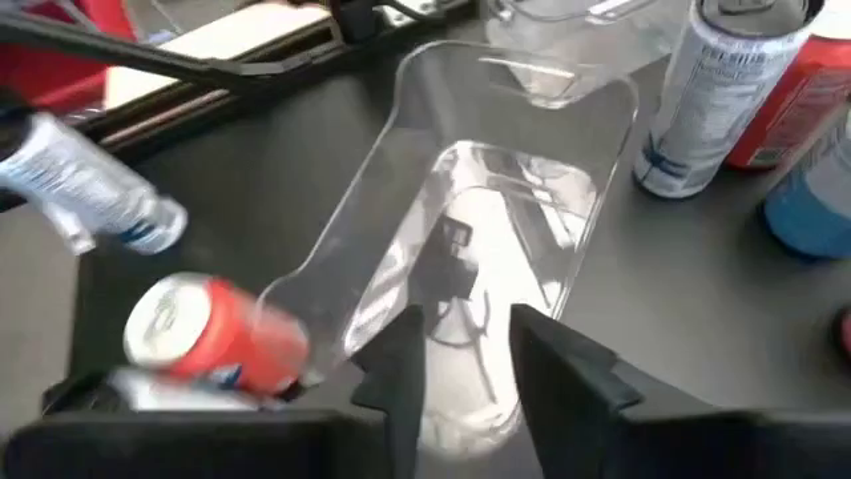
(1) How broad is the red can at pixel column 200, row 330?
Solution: 5.8 centimeters
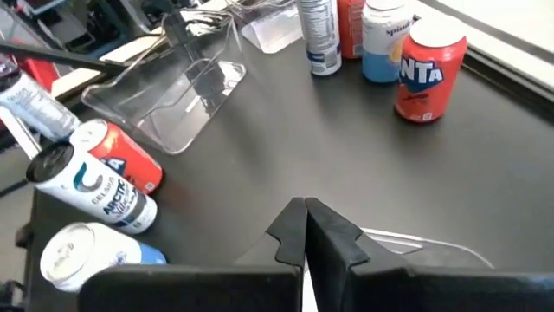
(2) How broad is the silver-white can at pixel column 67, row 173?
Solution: 5.5 centimeters
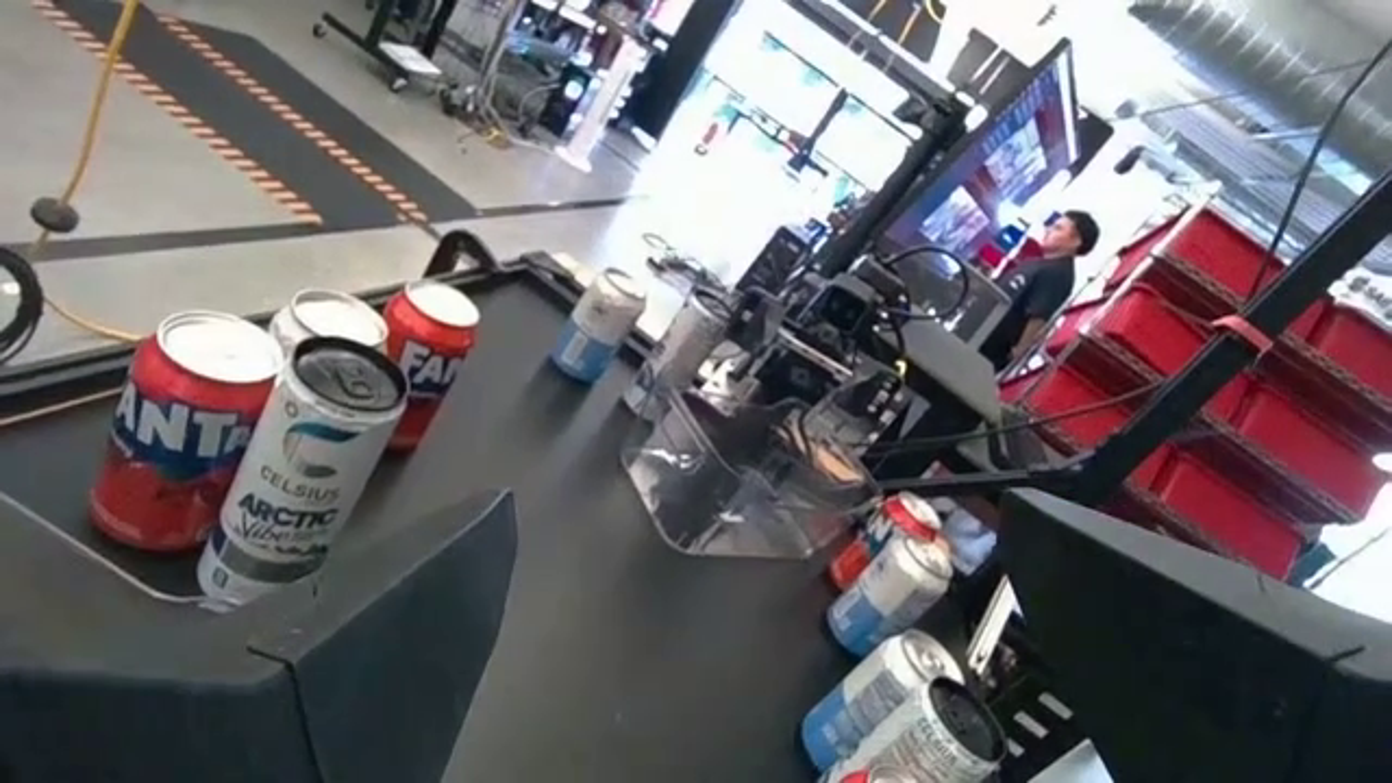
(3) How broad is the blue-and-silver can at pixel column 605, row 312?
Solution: 6.2 centimeters
